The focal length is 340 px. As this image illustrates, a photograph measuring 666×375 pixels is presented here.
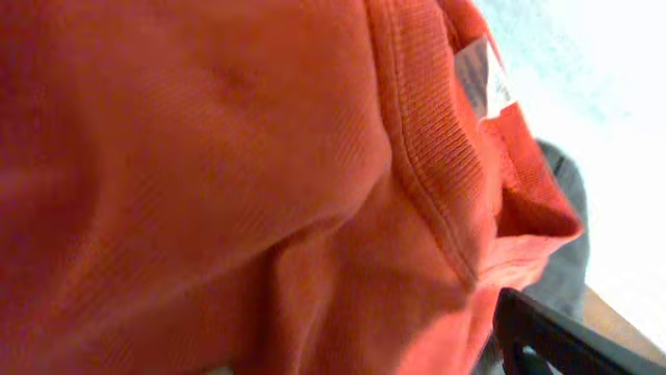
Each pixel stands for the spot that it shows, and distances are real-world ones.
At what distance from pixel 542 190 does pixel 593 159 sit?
0.11m

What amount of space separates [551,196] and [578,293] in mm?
96

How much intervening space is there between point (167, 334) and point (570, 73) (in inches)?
9.41

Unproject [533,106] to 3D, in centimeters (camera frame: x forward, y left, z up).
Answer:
(22.9, -13.6, 5.6)

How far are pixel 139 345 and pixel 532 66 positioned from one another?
238mm

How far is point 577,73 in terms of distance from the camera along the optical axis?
0.20m

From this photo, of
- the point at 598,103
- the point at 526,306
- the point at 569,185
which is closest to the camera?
the point at 526,306

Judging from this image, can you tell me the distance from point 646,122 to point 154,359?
27.3cm

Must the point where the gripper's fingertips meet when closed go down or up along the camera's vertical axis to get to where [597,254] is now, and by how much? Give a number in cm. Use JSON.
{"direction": "down", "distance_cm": 3.3}

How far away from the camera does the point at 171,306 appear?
87 millimetres

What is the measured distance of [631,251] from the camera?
1.010ft

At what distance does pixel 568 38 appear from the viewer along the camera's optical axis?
0.18m

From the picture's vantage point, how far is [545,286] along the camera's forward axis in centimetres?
21.1

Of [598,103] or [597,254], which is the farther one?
[597,254]

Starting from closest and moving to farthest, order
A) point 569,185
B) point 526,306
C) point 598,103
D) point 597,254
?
point 526,306, point 598,103, point 569,185, point 597,254

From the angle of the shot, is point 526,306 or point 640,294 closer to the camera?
point 526,306

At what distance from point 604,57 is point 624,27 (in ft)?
0.06

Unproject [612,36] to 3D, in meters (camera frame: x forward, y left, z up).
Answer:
(0.173, -0.144, 0.078)

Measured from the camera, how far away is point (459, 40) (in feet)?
0.45

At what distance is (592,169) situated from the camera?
0.25m

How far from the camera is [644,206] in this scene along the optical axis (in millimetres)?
256

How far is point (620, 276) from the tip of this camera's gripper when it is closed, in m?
0.40

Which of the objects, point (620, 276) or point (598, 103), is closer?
point (598, 103)

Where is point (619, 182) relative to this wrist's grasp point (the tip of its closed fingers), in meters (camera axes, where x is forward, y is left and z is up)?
(0.153, -0.213, 0.038)

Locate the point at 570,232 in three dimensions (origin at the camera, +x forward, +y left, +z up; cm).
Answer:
(17.1, -12.1, -2.3)

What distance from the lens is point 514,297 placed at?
3.36 inches
